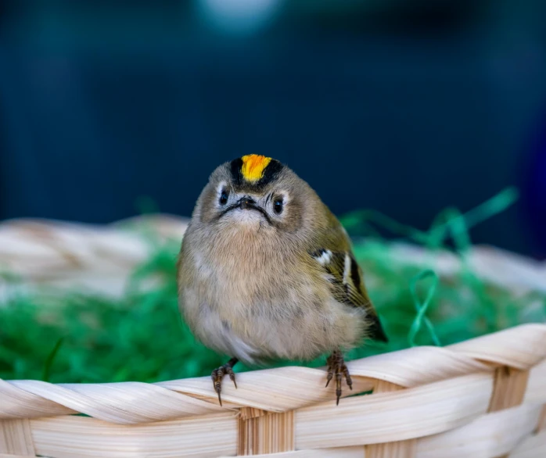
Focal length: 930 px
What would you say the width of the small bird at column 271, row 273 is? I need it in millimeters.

Roughly 48 mm.

